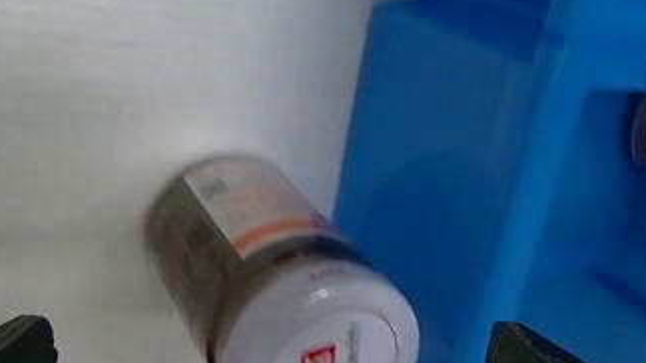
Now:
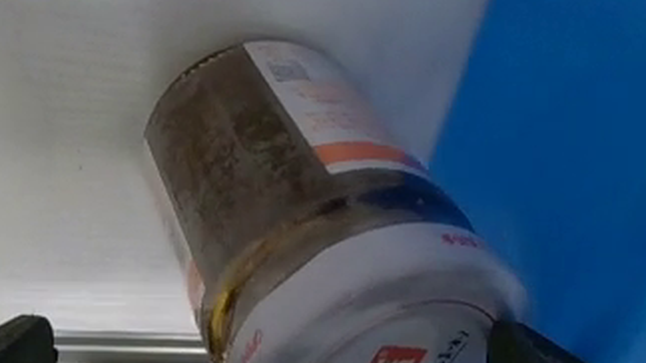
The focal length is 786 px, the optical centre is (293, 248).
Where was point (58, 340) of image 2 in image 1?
out of view
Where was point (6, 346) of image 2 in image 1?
on the gripper
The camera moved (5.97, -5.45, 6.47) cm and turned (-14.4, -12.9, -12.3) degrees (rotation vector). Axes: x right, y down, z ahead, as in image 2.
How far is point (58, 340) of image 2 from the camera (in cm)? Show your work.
Match in image 1: out of view, so can't triangulate
Estimated depth ≈ 27.7 cm
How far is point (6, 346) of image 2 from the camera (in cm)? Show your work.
Match in image 1: it moves with the camera, so can't triangulate
Estimated depth ≈ 12.8 cm
